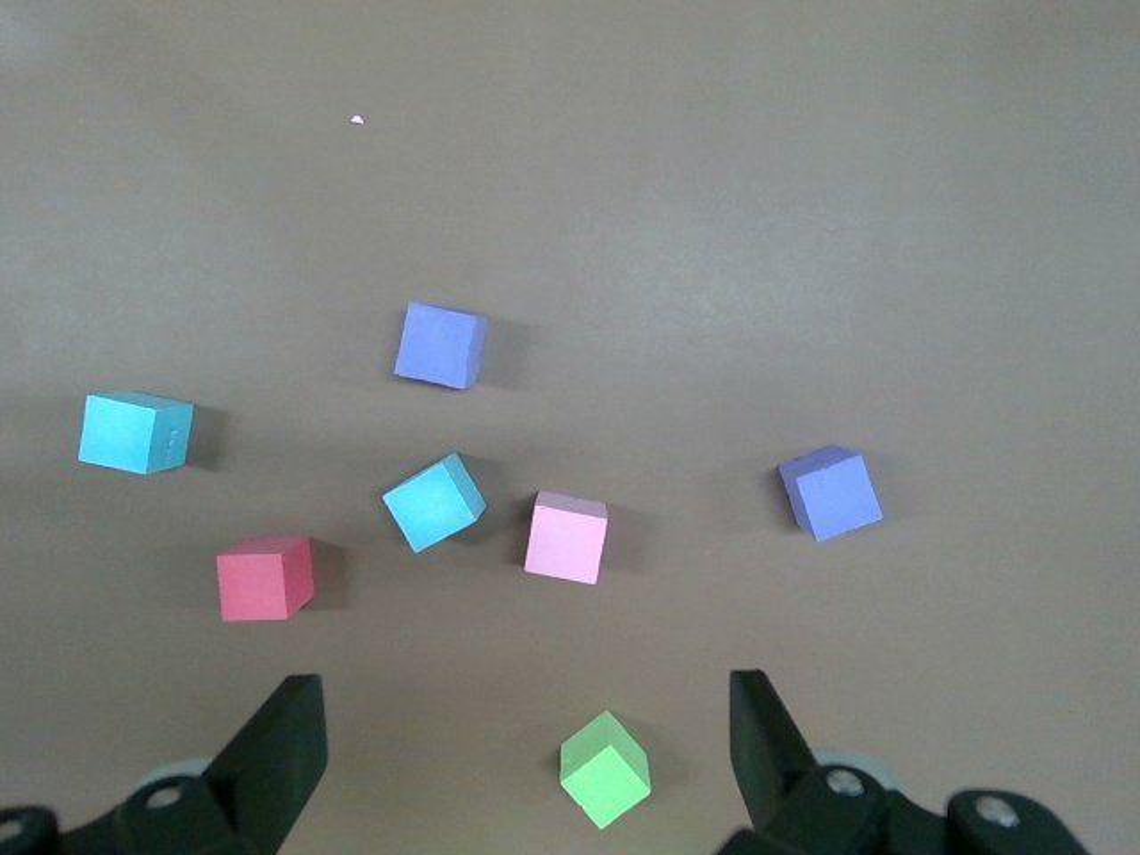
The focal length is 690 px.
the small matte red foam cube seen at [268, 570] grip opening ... 77 mm
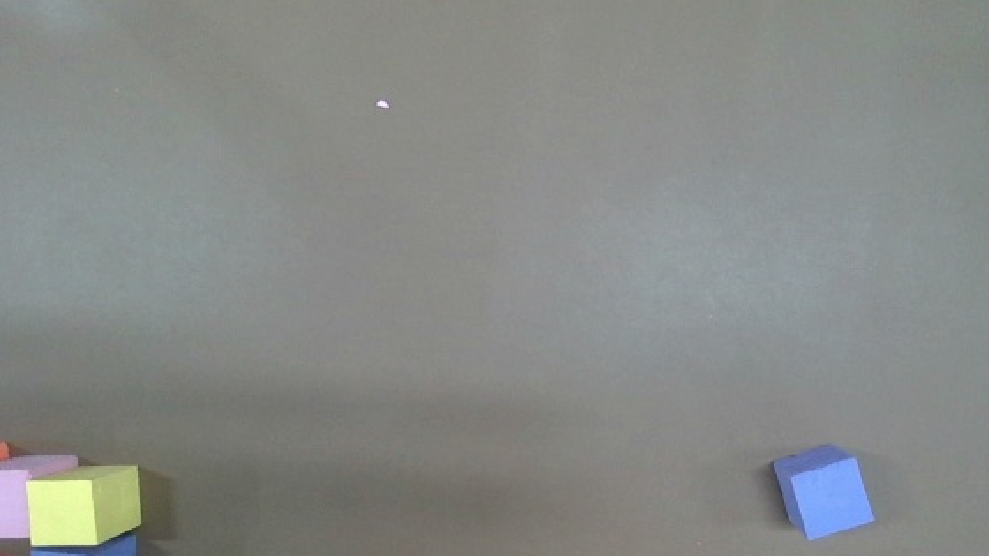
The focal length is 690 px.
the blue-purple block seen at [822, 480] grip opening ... 68 mm
